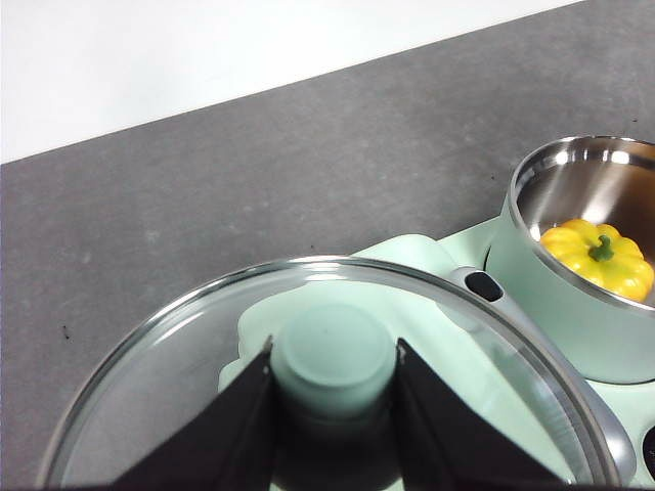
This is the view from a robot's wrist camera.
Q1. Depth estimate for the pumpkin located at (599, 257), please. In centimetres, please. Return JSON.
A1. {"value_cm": 31.7}

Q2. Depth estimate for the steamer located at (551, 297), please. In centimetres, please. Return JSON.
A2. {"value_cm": 28.4}

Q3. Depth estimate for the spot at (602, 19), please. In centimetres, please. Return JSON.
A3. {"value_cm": 76.0}

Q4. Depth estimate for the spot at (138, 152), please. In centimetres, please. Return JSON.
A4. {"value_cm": 56.0}

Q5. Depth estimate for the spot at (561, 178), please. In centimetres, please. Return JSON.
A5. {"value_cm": 33.5}

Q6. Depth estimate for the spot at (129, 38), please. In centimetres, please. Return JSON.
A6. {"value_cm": 51.8}

